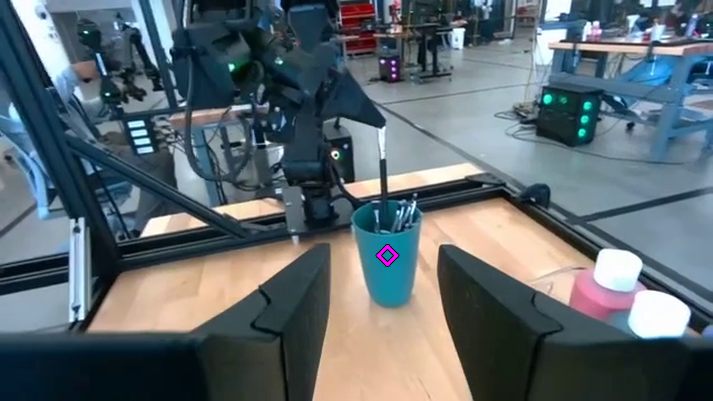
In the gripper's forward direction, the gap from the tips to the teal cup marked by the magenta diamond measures 280 mm.
